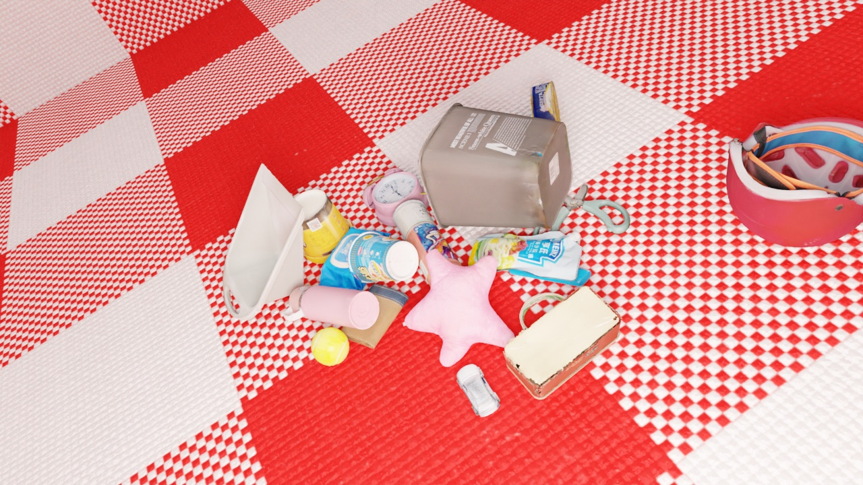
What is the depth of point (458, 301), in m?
0.976
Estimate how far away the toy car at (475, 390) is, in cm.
93.4
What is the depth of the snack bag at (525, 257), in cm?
106.1
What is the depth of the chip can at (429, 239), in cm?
114.9
